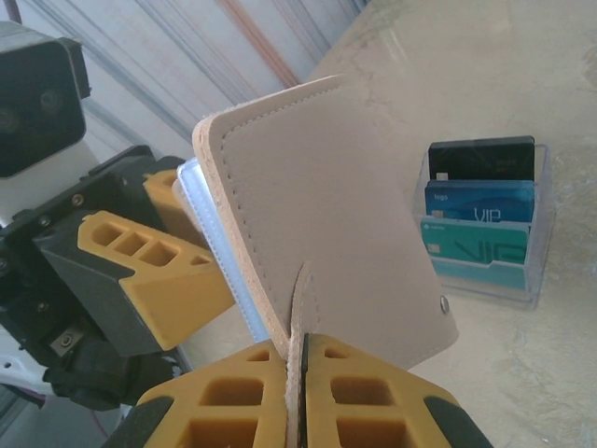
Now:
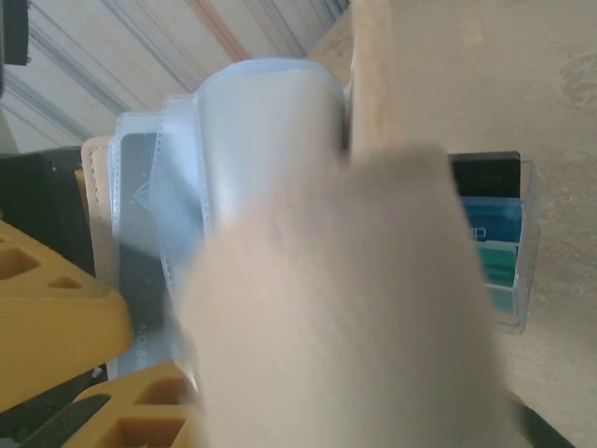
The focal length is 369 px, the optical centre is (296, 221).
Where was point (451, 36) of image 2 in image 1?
[474, 25]
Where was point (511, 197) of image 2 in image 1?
[525, 180]
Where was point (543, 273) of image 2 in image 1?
[557, 253]
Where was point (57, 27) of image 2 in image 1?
[99, 30]
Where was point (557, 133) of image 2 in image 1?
[577, 117]
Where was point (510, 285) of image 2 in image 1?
[522, 263]
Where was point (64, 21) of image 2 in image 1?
[105, 24]
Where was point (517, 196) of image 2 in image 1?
[531, 179]
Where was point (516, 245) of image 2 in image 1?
[528, 225]
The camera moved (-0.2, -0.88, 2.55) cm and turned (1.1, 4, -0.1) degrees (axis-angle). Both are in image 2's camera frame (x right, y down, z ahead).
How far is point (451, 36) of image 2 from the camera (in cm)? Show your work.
Same point in image 1: (474, 25)
Lens distortion: small
With the camera's turn undone = (474, 25) rotated by (-1.1, -4, 0.1) degrees = (442, 40)
Parallax in x = 442 − 451 = -9 px, too small to triangulate
Estimated depth ≈ 50.7 cm
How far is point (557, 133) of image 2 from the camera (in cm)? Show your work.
Same point in image 1: (577, 117)
Lens distortion: small
With the camera's turn undone = (577, 117) rotated by (-1.1, -4, 0.1) degrees = (537, 130)
Parallax in x = 537 − 557 = -20 px
Pixels from centre = 537 − 296 = 241 px
Depth = (focal length × move right − pixels from centre × move ahead) ÷ parallax = (369 × (-0.2) − 241 × 2.55) ÷ (-20) = (-73.8 − 614.55) ÷ (-20) = -688.35 ÷ (-20) = 34.4 cm
